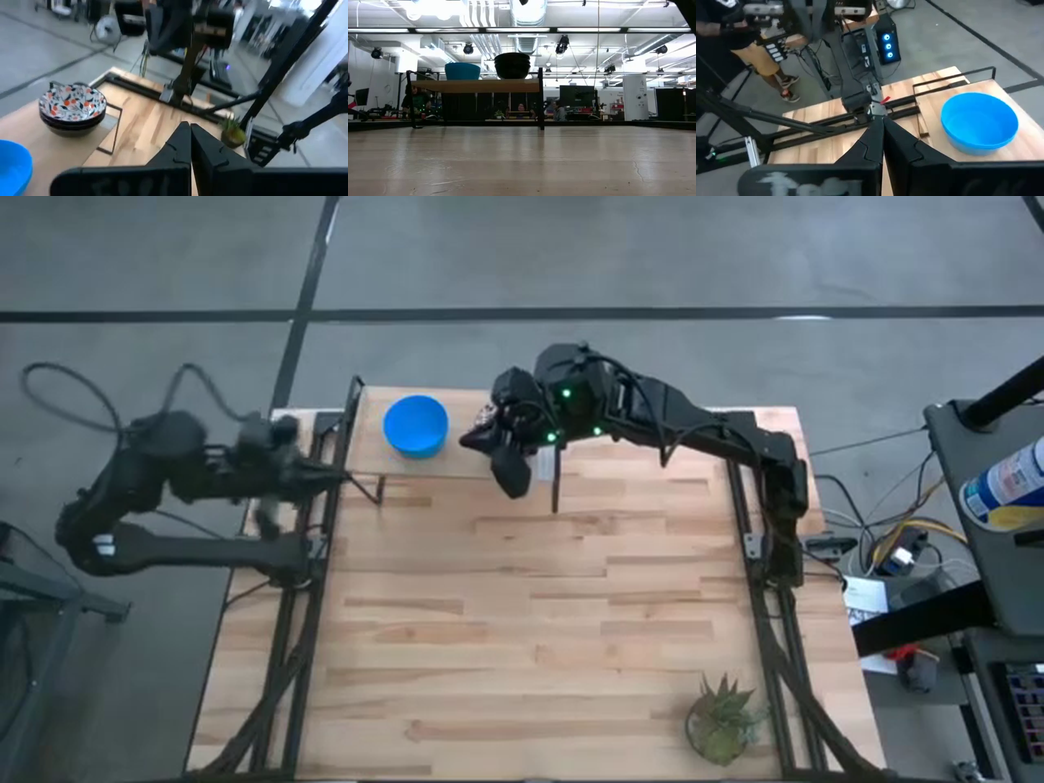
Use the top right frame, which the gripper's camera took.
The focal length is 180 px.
So how far is the point at <950, 65> from the bright blue mini bowl @ <978, 119>?
A. 2.9m B. 1.9m
=> B. 1.9m
So how far is the point at <969, 121> from the point at <978, 62>?
A. 1.0m B. 2.0m C. 2.8m D. 1.4m
=> B. 2.0m
So how far is the point at <953, 141> from the point at <898, 79>?
A. 1.8m B. 2.6m
=> A. 1.8m
So how far is the point at <729, 131> from the point at <1023, 15>?
A. 8.5m B. 4.1m
=> B. 4.1m
From the camera's point of view, is the bright blue mini bowl @ <978, 119> or the point at <898, 79> farther away?
A. the point at <898, 79> B. the bright blue mini bowl @ <978, 119>
=> A. the point at <898, 79>
